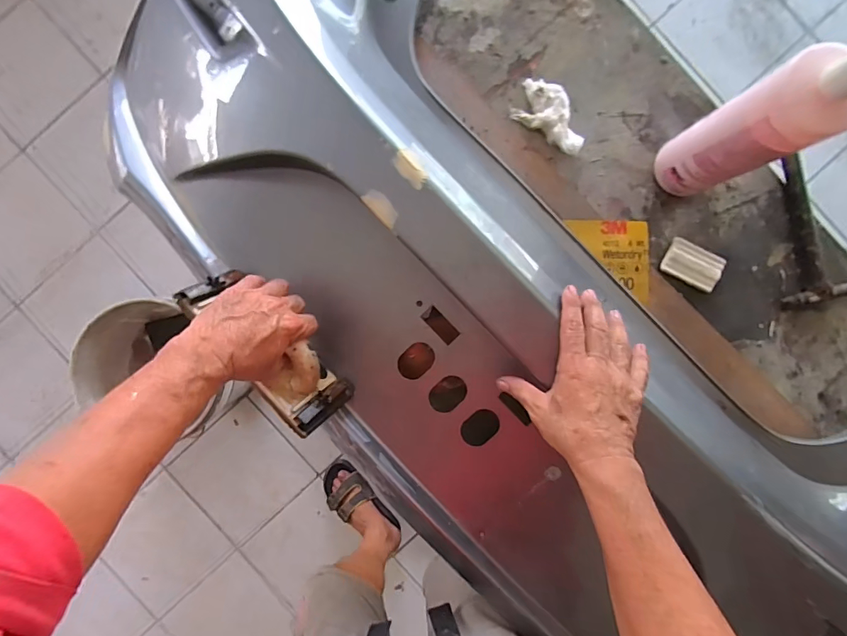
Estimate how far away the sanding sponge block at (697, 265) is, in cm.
59.0
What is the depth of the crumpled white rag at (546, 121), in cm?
58.7
